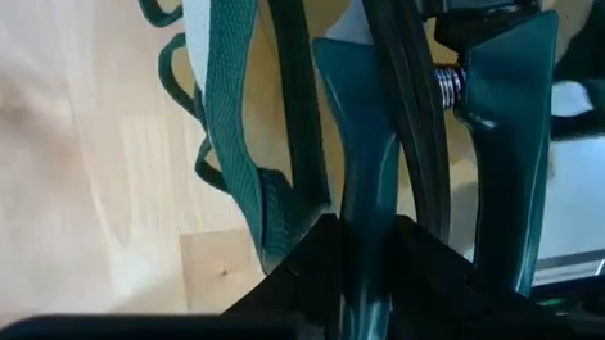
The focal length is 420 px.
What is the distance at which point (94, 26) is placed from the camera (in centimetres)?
20.6

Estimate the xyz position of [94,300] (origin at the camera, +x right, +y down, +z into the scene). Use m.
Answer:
(-0.141, 0.089, 0.291)

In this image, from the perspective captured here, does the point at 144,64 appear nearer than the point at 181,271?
Yes

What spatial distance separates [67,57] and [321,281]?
0.654ft

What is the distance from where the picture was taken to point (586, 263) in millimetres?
422

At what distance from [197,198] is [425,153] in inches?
7.93

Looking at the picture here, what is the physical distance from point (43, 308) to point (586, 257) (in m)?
0.486

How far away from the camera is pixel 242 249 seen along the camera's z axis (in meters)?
0.299

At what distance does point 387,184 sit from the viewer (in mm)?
92

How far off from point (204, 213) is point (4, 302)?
0.139 m

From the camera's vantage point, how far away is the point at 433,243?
8.5 centimetres

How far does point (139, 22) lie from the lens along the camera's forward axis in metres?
0.209

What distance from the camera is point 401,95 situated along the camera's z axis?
89 mm

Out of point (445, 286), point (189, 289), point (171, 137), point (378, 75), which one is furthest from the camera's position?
point (189, 289)

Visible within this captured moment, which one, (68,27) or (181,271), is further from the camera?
(181,271)

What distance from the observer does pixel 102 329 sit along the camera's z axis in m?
0.036

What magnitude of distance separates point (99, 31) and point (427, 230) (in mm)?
188

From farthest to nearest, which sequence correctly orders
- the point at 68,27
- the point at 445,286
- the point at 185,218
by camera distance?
the point at 185,218 > the point at 68,27 > the point at 445,286

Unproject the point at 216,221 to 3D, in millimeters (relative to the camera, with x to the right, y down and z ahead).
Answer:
(-57, 34, 281)

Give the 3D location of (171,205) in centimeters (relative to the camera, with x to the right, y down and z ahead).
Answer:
(-8.2, 2.2, 26.7)

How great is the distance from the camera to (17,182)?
23.7 centimetres

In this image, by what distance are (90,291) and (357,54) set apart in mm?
271

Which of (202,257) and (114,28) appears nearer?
(114,28)
